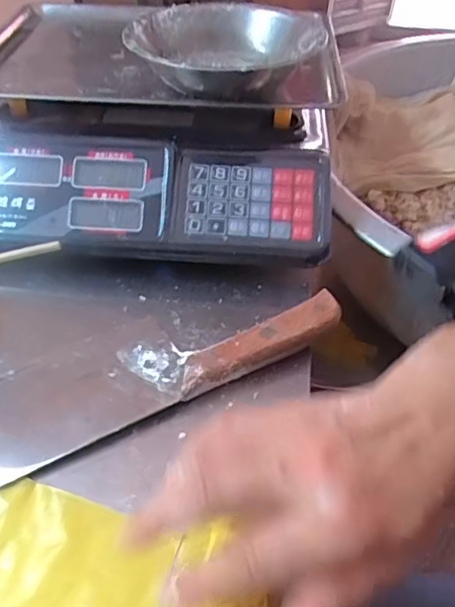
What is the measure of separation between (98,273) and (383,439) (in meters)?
0.291

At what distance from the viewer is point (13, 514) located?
0.316 meters

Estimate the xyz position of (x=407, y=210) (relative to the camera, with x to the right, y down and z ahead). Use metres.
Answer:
(0.195, -0.101, 0.619)

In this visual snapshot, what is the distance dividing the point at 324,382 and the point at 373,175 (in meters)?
0.231

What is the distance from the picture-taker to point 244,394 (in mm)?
389

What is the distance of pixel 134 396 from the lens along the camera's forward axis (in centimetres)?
37.4

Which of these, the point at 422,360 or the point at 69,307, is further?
the point at 69,307

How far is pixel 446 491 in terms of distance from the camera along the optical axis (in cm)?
23.8

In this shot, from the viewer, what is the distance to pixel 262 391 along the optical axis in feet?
1.285

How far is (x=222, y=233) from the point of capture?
46.0cm

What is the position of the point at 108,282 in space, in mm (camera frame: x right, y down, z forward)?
(-98, -17, 461)

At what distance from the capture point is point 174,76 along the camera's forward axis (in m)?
0.452

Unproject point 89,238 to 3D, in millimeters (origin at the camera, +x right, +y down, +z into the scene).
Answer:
(-112, -53, 454)

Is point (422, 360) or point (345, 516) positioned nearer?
point (345, 516)

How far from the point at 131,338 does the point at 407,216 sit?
0.361 metres

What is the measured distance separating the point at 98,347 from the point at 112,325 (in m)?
0.028

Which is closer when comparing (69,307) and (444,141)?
(69,307)

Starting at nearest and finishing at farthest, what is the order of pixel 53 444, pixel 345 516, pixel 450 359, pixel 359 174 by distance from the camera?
pixel 345 516
pixel 450 359
pixel 53 444
pixel 359 174

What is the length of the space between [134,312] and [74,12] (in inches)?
14.55

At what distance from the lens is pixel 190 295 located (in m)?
0.457

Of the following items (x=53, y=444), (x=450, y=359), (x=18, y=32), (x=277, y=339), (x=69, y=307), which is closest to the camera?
(x=450, y=359)

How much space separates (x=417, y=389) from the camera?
262 millimetres

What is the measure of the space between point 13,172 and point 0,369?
0.560 feet
